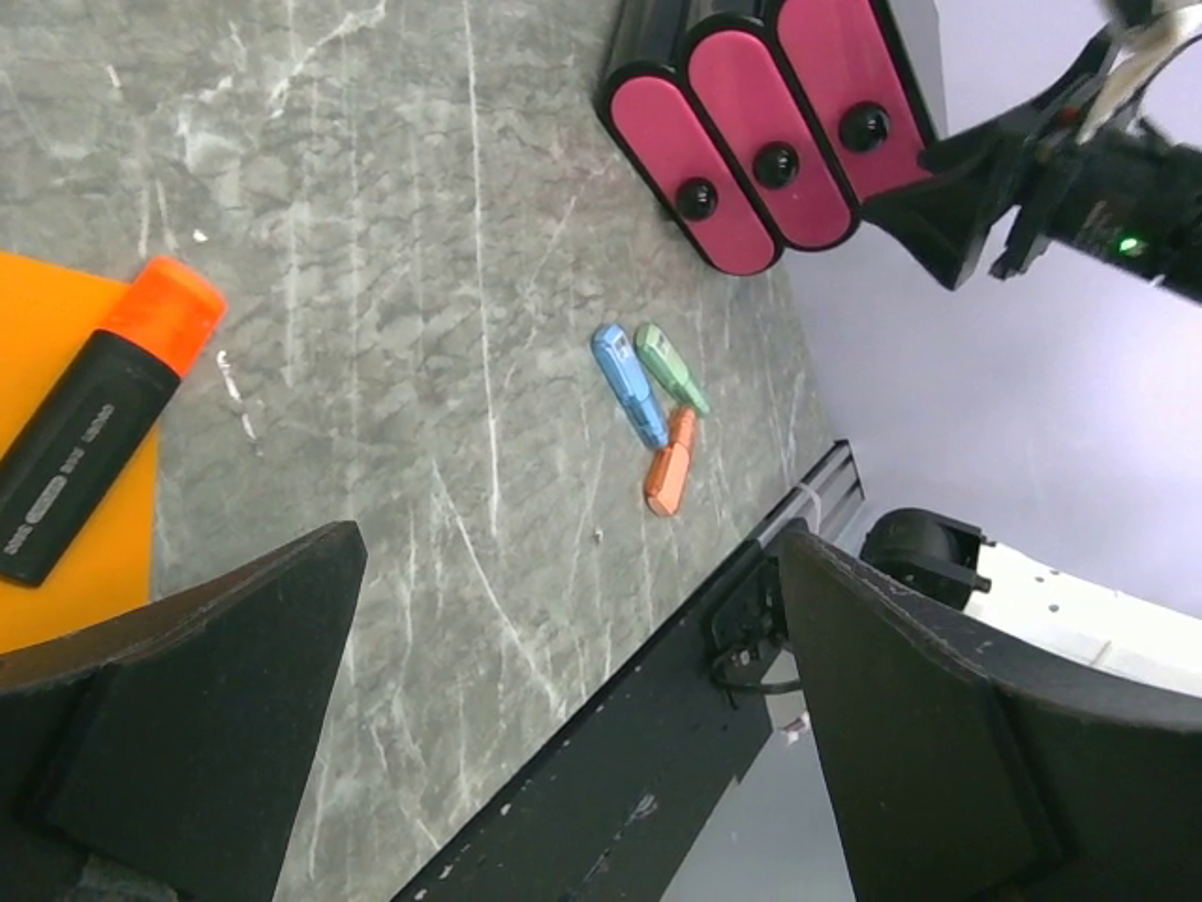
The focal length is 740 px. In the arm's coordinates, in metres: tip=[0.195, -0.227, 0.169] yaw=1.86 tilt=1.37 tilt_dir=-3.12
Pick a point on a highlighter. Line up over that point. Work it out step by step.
Highlighter: pixel (68, 455)
Where the gripper would land: (197, 605)
Offset right in the picture ≈ -0.051 m
Offset up in the picture ≈ 0.033 m
Picture right, in the arm's axes = (cos(yaw), sin(yaw)) = (cos(1.86), sin(1.86)) = (-0.285, 0.958)
Picture up, in the arm's axes = (-sin(yaw), cos(yaw)) = (-0.958, -0.285)
Move = offset right * picture right + offset up * picture up = -0.051 * (-0.285, 0.958) + 0.033 * (-0.958, -0.285) = (-0.017, -0.058) m
Target = tip + move = (0.195, -0.227) + (-0.017, -0.058) = (0.178, -0.285) m
Distance to move = sqrt((-0.017)^2 + (-0.058)^2) = 0.060 m
Lined up before moving (within 0.02 m)? 0.060 >= 0.02, so no
